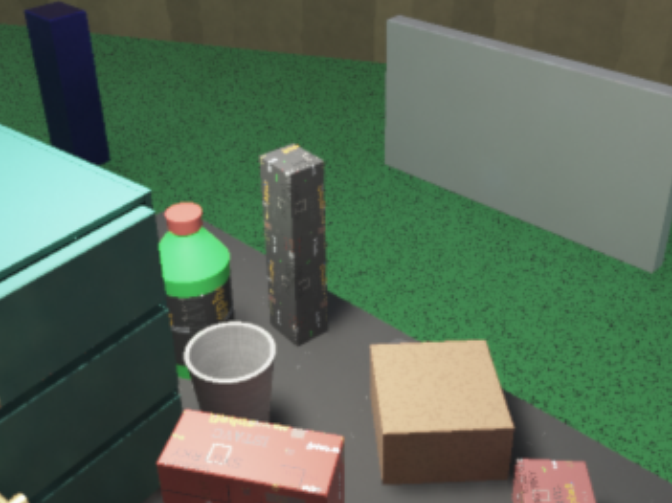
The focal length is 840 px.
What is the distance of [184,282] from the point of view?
703 mm

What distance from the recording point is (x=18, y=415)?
0.51 metres

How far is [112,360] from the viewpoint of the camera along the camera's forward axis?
22.14 inches

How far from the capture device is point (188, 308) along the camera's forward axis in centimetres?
71.9

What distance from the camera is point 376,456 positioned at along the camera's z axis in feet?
2.26

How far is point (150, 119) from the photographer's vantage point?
2.73 m

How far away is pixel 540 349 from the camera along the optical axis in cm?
177.2

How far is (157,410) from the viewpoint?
24.50 inches

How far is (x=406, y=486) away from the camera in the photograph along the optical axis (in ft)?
2.18
